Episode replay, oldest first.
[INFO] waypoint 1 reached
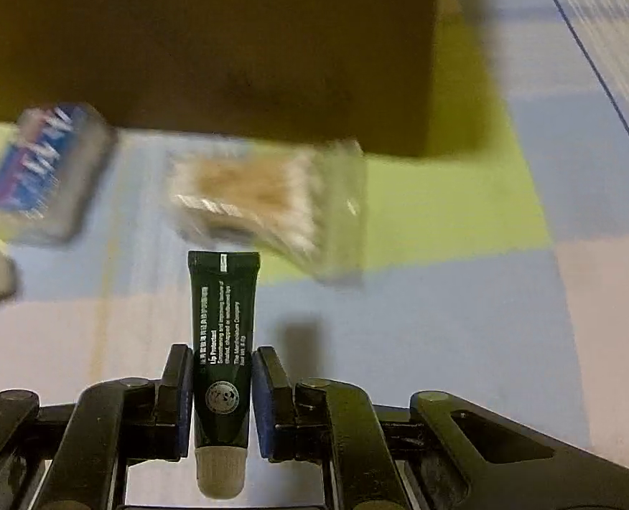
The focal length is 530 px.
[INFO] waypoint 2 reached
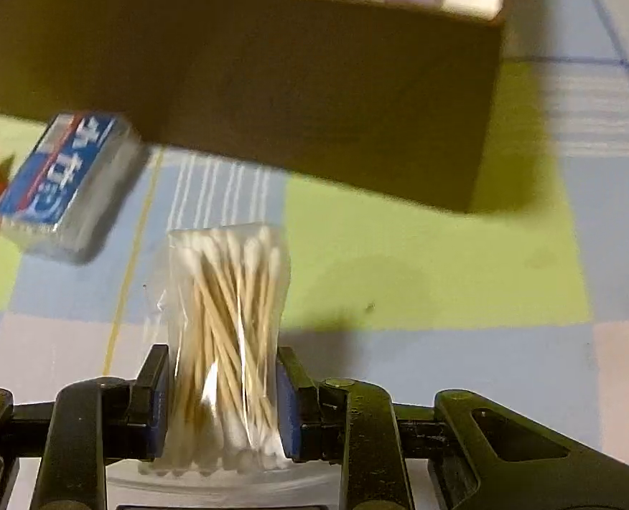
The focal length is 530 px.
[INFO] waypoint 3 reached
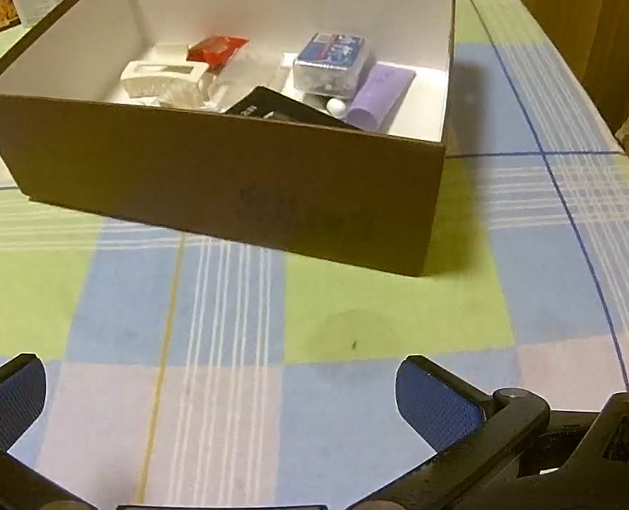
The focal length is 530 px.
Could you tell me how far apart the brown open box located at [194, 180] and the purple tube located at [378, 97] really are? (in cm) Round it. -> 18 cm
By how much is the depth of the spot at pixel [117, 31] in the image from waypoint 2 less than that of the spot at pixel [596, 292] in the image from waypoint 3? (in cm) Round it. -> 12 cm
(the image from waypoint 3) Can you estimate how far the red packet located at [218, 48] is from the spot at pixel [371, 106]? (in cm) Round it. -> 17 cm
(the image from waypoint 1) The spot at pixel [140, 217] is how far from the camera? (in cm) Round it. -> 27 cm
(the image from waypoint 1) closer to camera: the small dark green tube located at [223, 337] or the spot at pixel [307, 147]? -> the small dark green tube located at [223, 337]
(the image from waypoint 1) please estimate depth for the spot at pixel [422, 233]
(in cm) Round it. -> 25 cm
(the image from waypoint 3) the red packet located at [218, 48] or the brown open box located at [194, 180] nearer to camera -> the brown open box
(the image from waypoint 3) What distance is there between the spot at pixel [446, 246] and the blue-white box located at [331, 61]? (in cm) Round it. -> 18 cm
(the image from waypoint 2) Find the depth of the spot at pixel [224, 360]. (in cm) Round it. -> 13 cm
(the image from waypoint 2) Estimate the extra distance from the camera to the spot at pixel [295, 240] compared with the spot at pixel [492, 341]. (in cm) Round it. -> 3 cm
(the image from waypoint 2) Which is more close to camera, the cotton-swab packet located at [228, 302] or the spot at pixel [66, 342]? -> the cotton-swab packet located at [228, 302]
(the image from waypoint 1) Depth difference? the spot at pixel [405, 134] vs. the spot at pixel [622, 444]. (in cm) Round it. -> 6 cm
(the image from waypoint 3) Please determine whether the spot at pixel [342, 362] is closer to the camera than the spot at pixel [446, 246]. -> yes
